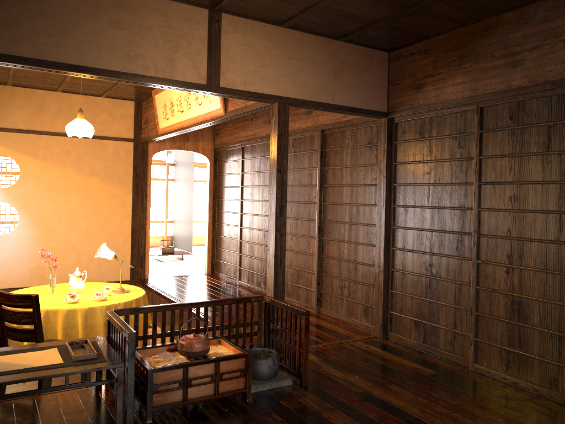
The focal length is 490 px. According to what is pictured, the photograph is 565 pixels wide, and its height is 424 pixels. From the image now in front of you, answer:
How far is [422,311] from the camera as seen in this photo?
4125 mm

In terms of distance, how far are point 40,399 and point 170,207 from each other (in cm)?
1335

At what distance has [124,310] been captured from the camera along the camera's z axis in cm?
319

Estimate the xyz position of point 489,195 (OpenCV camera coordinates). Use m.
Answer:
(1.51, -0.02, 3.56)

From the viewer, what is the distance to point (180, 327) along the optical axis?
11.2 feet

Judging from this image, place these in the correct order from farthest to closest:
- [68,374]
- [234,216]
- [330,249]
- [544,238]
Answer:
1. [234,216]
2. [330,249]
3. [544,238]
4. [68,374]

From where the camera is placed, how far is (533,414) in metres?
2.91

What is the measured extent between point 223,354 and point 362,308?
205 cm

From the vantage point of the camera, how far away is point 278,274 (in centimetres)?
385

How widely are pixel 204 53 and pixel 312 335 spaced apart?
8.58ft

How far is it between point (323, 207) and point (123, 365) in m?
3.11

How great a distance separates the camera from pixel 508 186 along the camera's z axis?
3428 mm

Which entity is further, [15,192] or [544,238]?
[15,192]

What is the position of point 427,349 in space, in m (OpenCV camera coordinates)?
(1.20, 1.25, 4.05)

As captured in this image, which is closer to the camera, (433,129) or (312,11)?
(312,11)

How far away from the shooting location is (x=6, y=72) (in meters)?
5.61

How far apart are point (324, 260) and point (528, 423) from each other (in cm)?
278

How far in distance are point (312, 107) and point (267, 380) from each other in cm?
215

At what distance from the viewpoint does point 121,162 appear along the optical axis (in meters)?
7.01

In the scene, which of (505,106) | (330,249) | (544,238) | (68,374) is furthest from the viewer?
(330,249)

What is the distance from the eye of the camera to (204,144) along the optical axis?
7.67m

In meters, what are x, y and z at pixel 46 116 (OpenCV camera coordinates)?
(-3.14, -1.08, 6.49)

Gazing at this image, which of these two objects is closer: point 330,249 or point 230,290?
point 330,249
